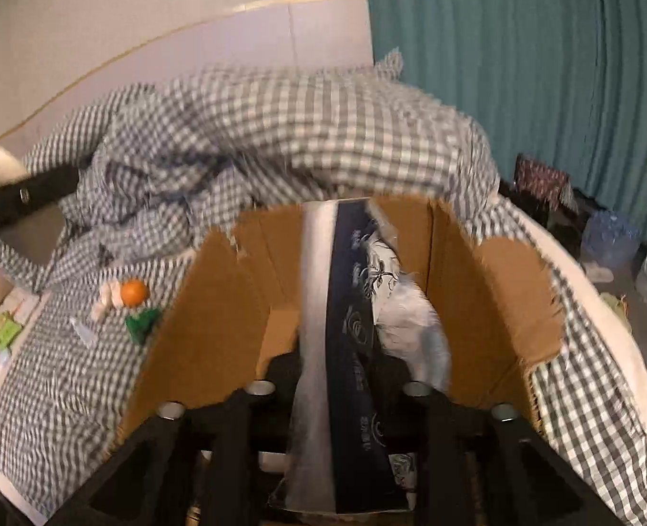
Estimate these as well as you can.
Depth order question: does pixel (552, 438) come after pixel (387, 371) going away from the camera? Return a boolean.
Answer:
True
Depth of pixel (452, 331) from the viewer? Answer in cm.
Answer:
~26.0 centimetres
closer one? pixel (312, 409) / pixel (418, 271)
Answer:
Pixel (312, 409)
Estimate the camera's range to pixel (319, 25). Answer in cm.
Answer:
~94.8 centimetres
